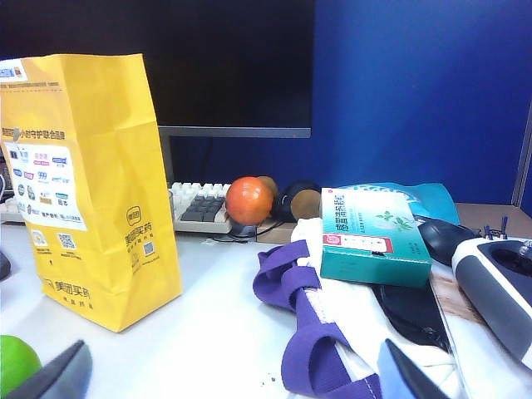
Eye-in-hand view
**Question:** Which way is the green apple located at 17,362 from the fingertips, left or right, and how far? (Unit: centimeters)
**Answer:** left: 18.7

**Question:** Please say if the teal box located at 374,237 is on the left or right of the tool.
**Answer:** right

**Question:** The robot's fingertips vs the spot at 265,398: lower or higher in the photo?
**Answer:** higher

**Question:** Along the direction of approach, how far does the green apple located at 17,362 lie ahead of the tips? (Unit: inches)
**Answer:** 4.5

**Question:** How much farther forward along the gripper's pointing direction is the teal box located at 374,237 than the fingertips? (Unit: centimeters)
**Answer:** 26.5

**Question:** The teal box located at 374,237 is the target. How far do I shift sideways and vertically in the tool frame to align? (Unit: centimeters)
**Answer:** right: 11.5, down: 16.6

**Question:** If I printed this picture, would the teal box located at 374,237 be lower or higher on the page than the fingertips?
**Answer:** higher

